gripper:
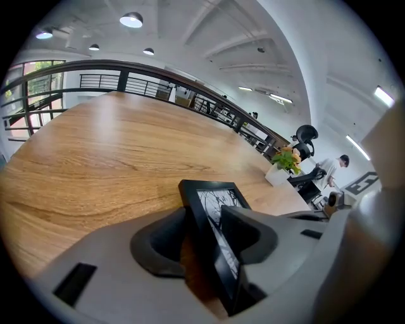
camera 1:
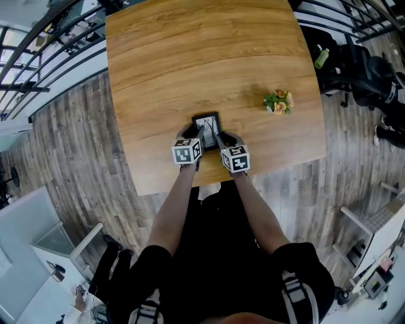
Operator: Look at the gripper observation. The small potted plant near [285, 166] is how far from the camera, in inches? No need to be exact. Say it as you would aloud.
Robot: Ten inches.
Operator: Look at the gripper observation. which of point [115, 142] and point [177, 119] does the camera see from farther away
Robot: Point [177, 119].
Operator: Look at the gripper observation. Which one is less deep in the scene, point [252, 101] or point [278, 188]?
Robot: Point [278, 188].
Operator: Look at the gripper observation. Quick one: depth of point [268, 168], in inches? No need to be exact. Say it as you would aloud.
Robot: Seventeen inches.
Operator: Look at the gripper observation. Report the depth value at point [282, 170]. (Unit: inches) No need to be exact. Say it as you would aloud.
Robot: Ten inches.
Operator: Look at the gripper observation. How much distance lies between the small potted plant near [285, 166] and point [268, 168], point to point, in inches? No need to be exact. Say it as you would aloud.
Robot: Eight inches.
